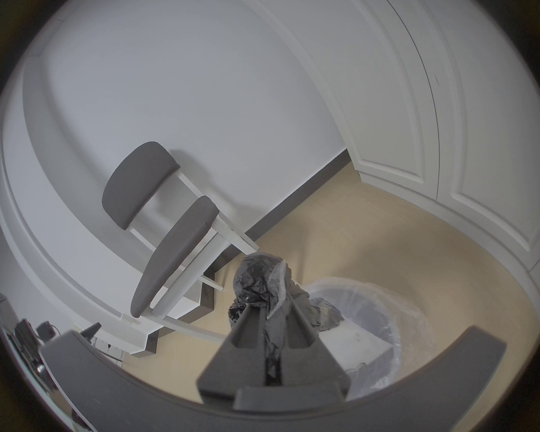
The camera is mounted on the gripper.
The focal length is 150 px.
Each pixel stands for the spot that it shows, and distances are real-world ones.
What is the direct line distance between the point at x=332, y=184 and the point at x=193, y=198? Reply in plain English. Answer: 78.9 centimetres or so.
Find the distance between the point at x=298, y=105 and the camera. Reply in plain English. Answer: It's about 62.3 centimetres away.
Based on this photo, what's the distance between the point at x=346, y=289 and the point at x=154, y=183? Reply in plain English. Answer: ~72.1 centimetres
